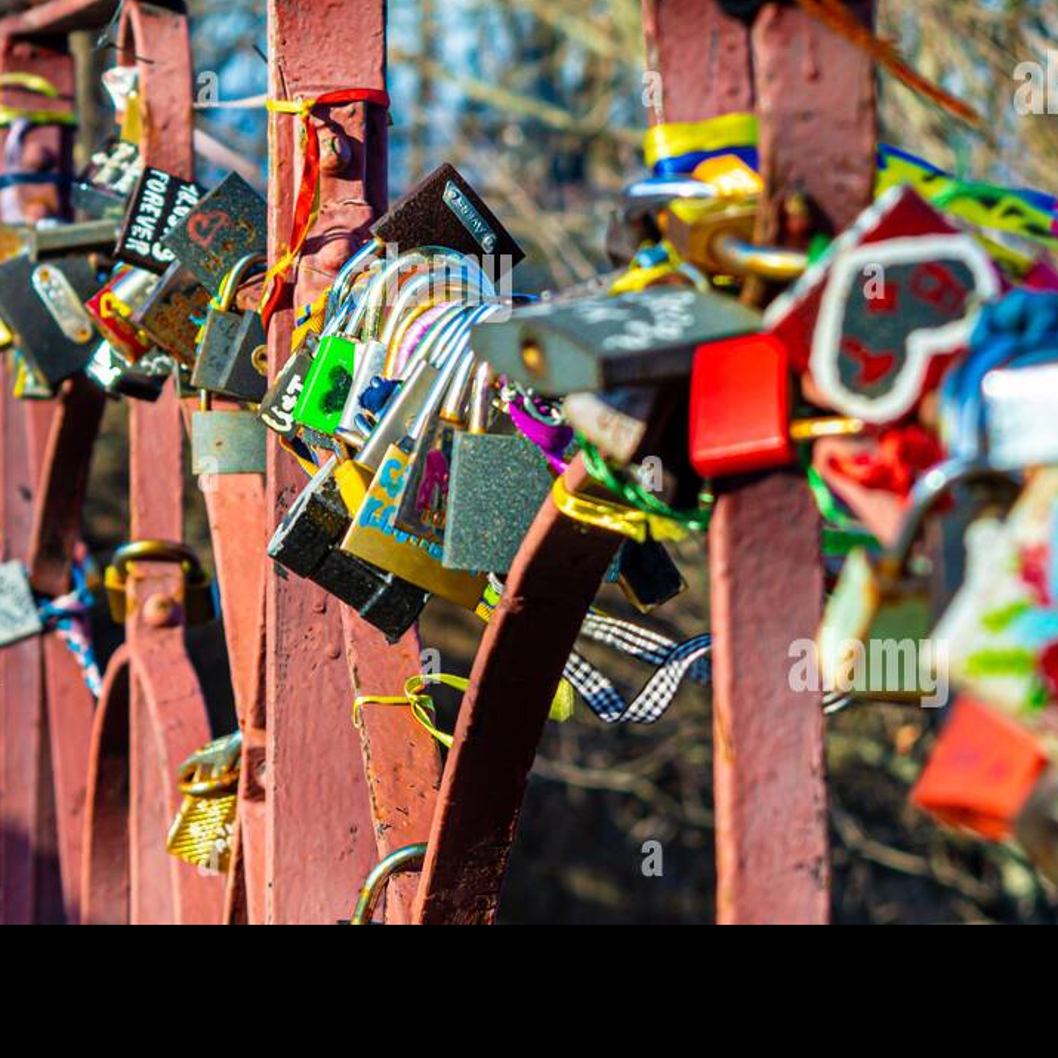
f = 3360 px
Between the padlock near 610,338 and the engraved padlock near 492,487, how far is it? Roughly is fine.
A straight line from the engraved padlock near 492,487 to the padlock near 610,338 would be 0.2 metres long.
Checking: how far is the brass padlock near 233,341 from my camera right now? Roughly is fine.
The estimated depth of the brass padlock near 233,341 from the camera is 1.6 metres.
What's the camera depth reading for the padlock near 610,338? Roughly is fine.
The z-distance from the camera to the padlock near 610,338 is 1.0 metres.
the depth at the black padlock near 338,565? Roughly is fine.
As far as I can tell, the black padlock near 338,565 is 1.4 metres from the camera.
